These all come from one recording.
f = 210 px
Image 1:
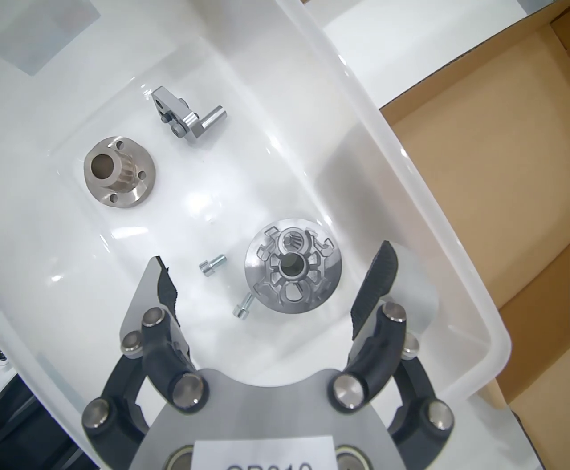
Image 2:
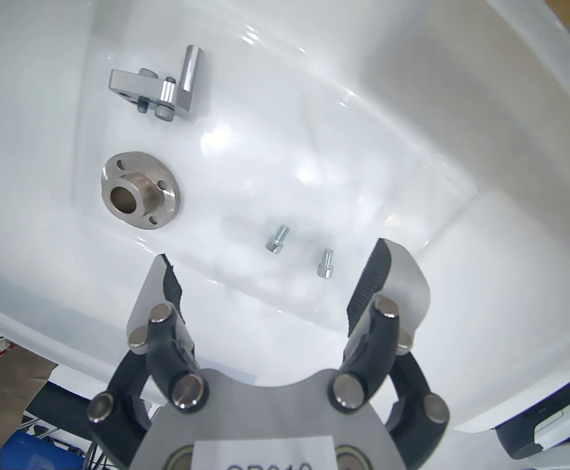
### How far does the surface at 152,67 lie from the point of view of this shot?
about 129 mm

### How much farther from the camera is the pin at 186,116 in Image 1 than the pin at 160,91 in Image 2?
39 mm

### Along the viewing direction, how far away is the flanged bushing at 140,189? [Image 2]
about 142 mm

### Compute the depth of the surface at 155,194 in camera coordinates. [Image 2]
about 151 mm

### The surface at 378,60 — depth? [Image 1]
about 182 mm

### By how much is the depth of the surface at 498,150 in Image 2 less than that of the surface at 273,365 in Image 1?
57 mm

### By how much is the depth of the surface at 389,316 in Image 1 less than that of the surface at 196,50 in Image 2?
44 mm

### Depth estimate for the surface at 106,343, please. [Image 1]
about 194 mm

